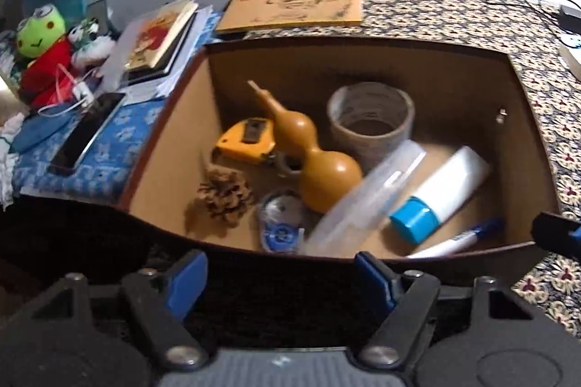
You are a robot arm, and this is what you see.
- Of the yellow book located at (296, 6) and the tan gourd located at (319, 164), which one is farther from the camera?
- The yellow book, I'd say.
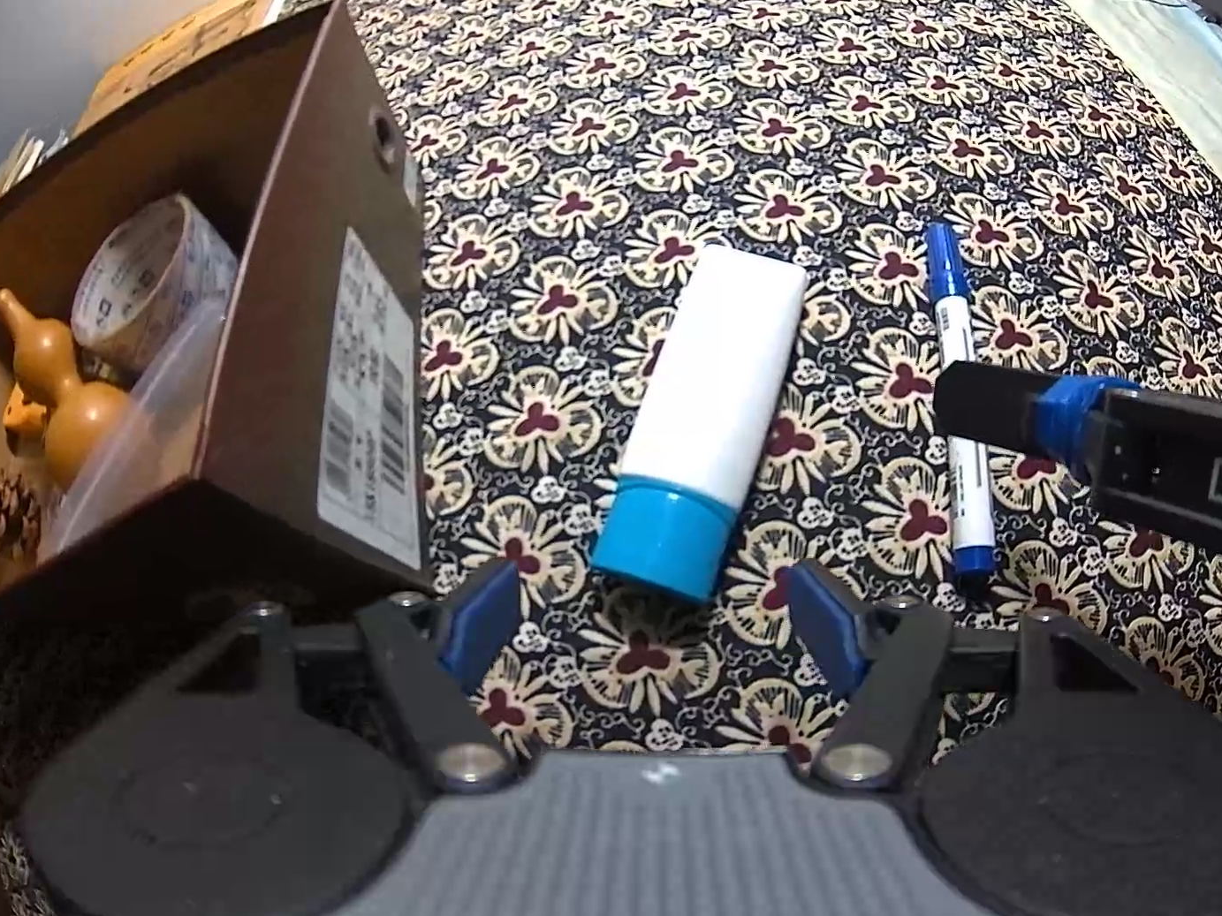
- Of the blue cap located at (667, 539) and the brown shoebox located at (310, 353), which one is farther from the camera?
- The blue cap, I'd say.
